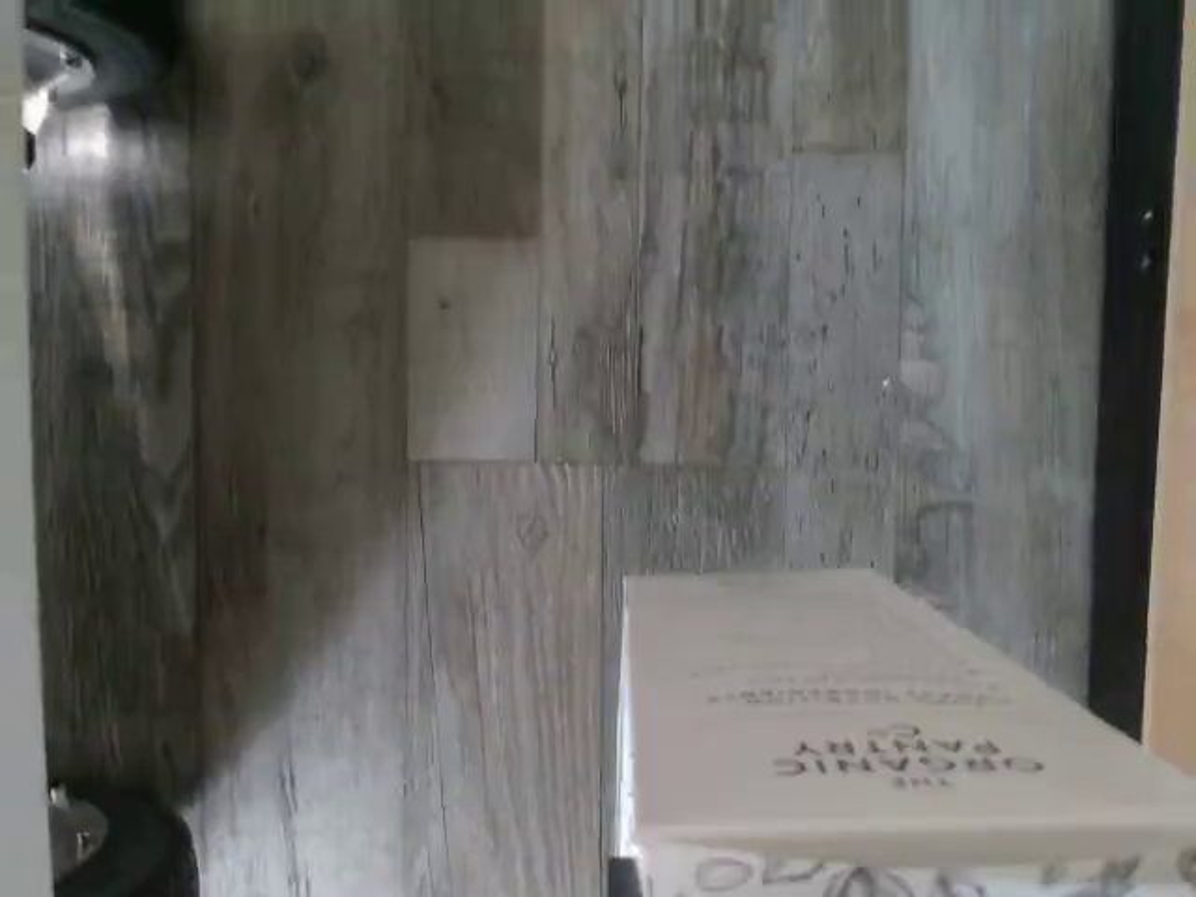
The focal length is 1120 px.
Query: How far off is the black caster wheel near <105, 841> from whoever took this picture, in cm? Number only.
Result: 48.0
